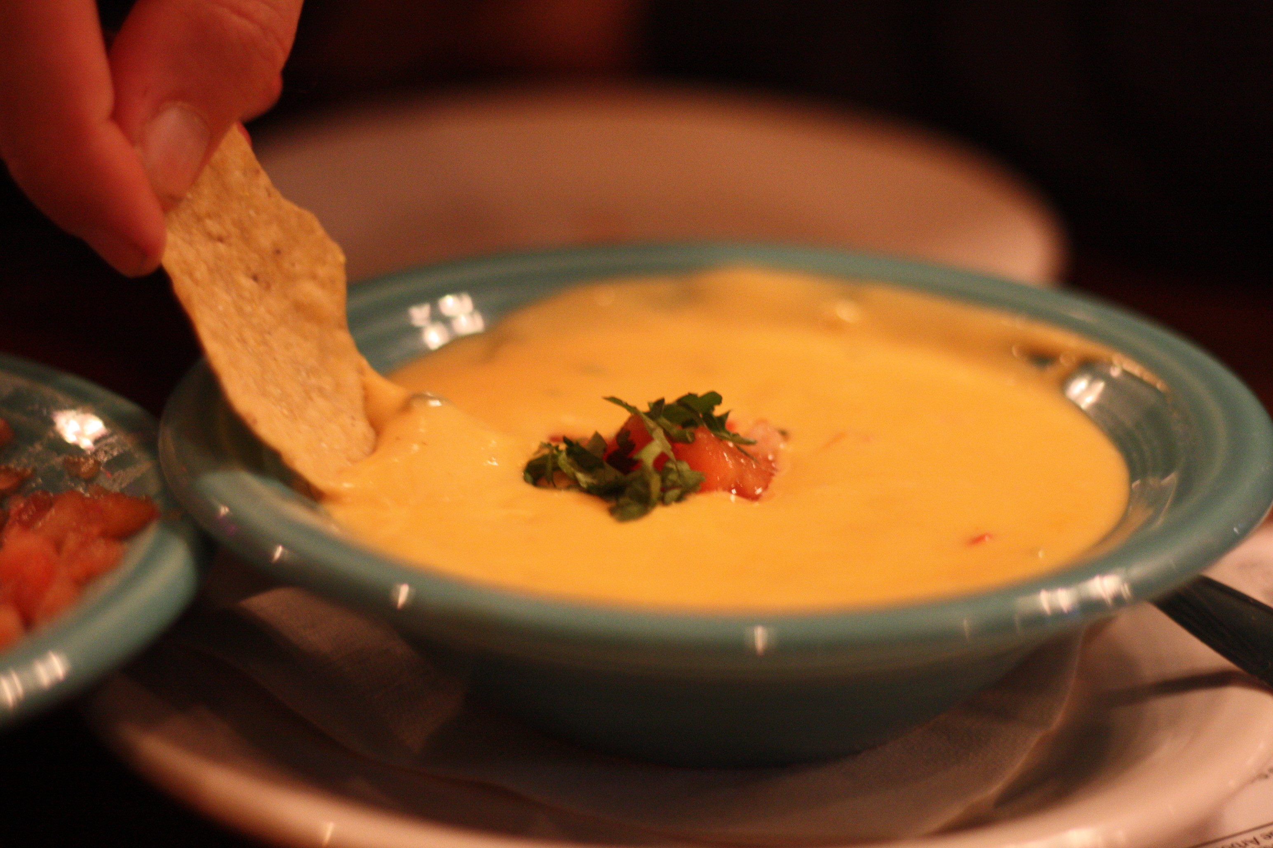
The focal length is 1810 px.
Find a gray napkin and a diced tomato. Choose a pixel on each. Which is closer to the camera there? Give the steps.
Gray napkin: at (595, 785), depth ≈ 24.3 cm
Diced tomato: at (718, 457), depth ≈ 27.0 cm
Compare the depths: 24.3 < 27.0
Answer: gray napkin
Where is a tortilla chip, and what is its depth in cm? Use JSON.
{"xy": [270, 312], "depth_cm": 27.6}
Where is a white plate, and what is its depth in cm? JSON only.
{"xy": [652, 178], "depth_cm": 52.9}
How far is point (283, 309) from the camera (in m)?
0.278
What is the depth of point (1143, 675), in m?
0.268
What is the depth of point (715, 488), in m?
0.268
